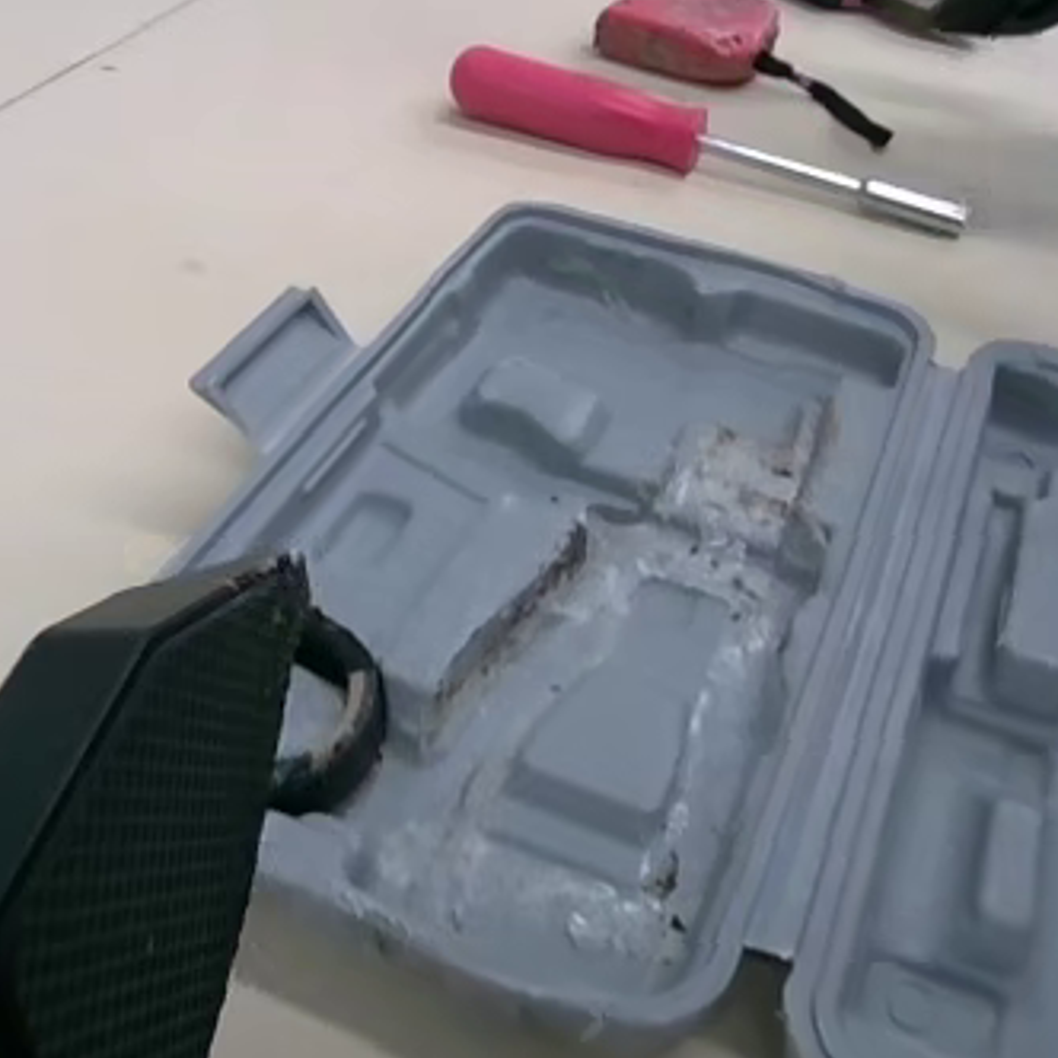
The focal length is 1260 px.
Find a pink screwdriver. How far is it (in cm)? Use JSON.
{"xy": [501, 87], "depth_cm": 40.8}
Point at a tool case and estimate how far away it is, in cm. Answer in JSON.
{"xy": [744, 603], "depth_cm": 25.5}
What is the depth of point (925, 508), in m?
0.265
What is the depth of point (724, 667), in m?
0.243
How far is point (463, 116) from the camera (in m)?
0.422
